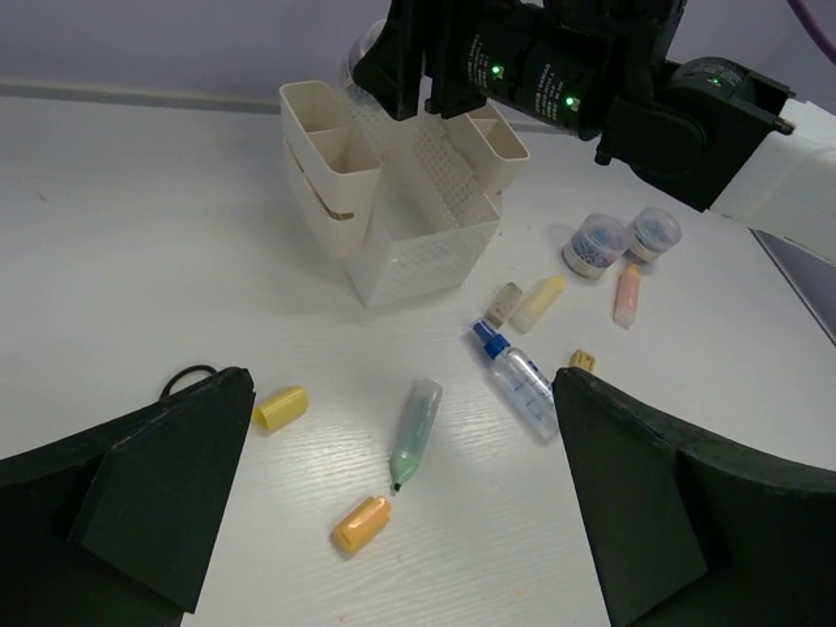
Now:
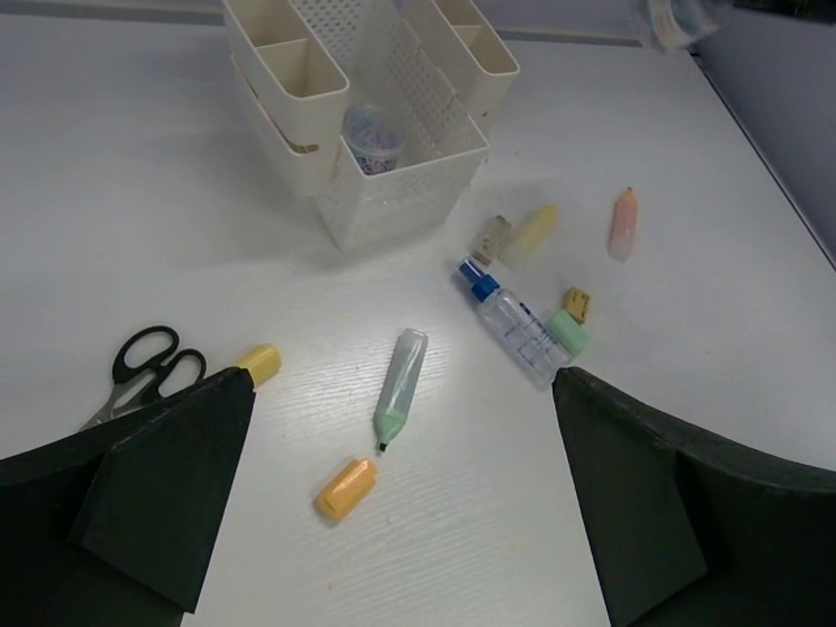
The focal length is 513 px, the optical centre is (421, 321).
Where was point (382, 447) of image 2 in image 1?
[396, 487]
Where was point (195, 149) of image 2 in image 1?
[244, 216]
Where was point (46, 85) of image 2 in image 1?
[126, 160]
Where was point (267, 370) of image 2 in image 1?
[295, 410]
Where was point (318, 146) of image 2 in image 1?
[352, 215]
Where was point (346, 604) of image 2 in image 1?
out of view
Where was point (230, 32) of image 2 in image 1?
[285, 119]
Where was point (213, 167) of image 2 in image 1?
[259, 232]
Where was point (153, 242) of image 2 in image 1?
[202, 292]
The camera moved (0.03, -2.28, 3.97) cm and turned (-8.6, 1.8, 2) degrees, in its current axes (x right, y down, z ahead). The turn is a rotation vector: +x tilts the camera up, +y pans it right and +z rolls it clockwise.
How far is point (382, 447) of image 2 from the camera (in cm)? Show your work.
Same point in image 1: (396, 487)
Lens distortion: small
Without the rotation = (396, 487) rotated by (8.6, -1.8, -2) degrees = (385, 407)
Disparity in y = 407 − 447 = -40 px
Pixels from centre = 407 − 321 = 86 px
Depth = (focal length × move down − pixels from centre × move ahead) ÷ disparity = (513 × (-2.28) − 86 × 3.97) ÷ (-40) = (-1169.64 − 341.42) ÷ (-40) = -1511.06 ÷ (-40) = 37.8 cm
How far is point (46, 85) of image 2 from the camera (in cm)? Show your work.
Same point in image 1: (126, 160)
Lens distortion: small
Without the rotation = (126, 160) rotated by (8.6, -1.8, -2) degrees = (78, 78)
Disparity in x = 78 − 46 = 32 px
Pixels from centre = 78 − 421 = -343 px
Depth = (focal length × move right − pixels from centre × move ahead) ÷ disparity = (513 × 0.03 − (-343) × 3.97) ÷ 32 = (15.39 − (-1361.71)) ÷ 32 = 1377.1 ÷ 32 = 43.0 cm
